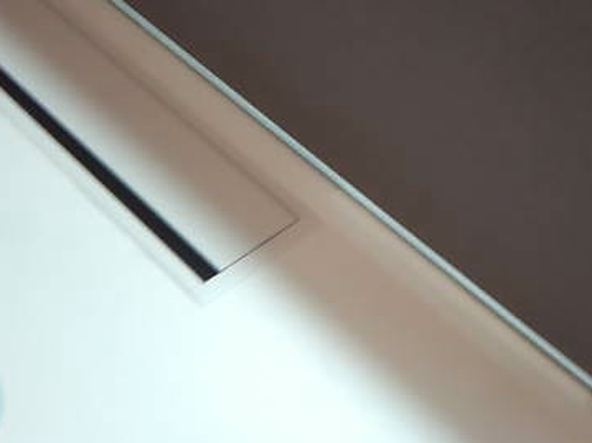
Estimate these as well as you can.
Prompt: Depth to point column 434, row 300, please. (in mm)
Response: about 533 millimeters

Prompt: Can you tell how far point column 525, row 270 is from the camera? (in mm)
Response: about 472 millimeters

Prompt: Is point column 253, row 341 nearer to the point the photo was taken from than point column 475, row 9?
Response: nope

